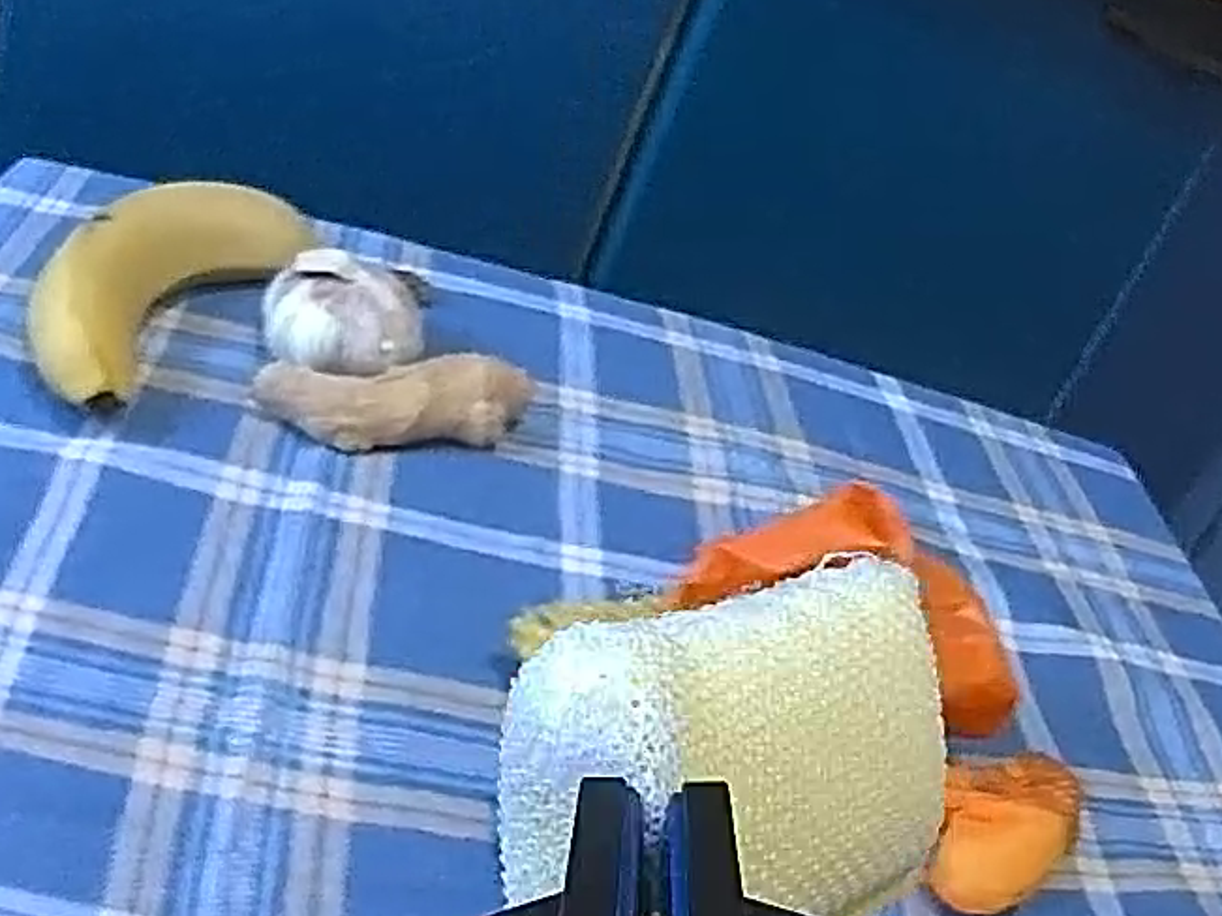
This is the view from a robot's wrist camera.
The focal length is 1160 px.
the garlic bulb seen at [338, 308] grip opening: 5.3cm
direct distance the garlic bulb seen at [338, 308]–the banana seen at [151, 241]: 7.3cm
